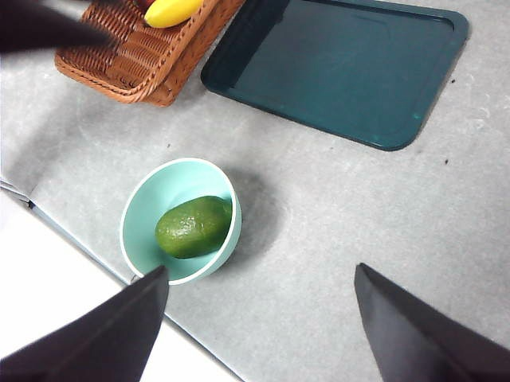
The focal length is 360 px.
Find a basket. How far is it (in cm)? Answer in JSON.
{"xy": [136, 56], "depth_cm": 50.1}
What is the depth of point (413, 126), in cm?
33.3
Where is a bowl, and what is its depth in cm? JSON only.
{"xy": [171, 185], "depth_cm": 37.4}
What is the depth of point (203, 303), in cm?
34.8
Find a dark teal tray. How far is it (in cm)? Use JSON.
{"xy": [343, 64], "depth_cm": 38.8}
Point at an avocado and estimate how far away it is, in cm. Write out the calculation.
Pixel: (193, 227)
Endpoints: (187, 201), (204, 254)
Span in the image = sqrt((204 - 187)^2 + (254 - 201)^2) = 56 px
Real span ≈ 5.2 cm
Distance from the camera = focal length * real span / span in the image = 360 * 5.2 / 56 = 33.4 cm
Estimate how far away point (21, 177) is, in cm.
50.1
